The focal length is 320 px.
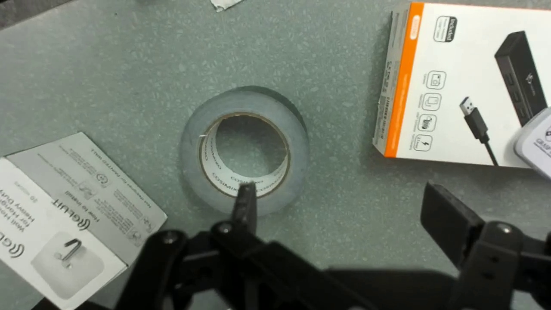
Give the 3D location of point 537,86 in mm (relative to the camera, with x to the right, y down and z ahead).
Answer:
(206, -55, 250)

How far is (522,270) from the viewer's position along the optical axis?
0.367 feet

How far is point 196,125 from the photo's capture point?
0.274 metres

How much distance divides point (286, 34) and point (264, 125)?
0.294 ft

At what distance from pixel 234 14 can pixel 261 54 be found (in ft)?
0.140

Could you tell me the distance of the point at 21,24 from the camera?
307 millimetres

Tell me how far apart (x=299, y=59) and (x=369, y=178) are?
142mm

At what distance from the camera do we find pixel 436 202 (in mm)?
147

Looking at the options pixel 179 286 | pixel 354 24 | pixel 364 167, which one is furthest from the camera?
pixel 364 167

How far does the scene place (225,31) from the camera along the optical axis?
0.298 meters

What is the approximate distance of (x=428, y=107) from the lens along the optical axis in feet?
0.856

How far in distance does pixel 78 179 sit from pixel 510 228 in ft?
1.056

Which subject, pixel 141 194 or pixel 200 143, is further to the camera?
pixel 141 194

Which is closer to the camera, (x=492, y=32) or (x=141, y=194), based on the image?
(x=492, y=32)

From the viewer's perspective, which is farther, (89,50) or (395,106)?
(89,50)

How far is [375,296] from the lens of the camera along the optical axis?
3.35 inches

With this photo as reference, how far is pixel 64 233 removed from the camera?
10.62 inches

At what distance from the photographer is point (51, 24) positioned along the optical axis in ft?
1.002

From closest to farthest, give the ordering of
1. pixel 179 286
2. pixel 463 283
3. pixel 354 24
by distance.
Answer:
pixel 463 283 < pixel 179 286 < pixel 354 24

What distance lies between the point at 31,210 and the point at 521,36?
41.5 centimetres

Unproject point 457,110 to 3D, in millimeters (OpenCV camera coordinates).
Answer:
(149, -38, 259)

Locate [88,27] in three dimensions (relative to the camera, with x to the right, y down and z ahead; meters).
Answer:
(-0.181, -0.124, 0.304)

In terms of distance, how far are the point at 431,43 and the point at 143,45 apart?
258 millimetres
